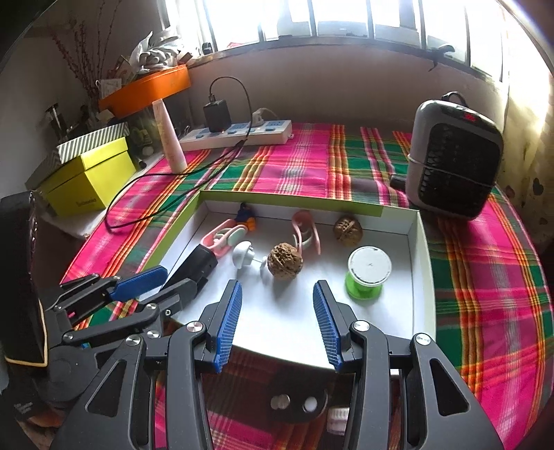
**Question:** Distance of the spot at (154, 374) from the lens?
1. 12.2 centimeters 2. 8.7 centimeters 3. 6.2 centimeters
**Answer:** 3.

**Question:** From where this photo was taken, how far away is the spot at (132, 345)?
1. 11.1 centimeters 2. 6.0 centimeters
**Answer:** 2.

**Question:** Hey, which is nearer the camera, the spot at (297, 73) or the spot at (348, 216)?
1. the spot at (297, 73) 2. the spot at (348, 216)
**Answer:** 2.

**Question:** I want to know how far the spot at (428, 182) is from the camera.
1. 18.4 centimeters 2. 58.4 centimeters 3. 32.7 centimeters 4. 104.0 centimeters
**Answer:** 1.

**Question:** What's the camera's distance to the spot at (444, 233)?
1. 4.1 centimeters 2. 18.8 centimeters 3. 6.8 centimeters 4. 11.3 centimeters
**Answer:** 2.

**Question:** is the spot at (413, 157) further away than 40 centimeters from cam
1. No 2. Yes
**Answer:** 1.

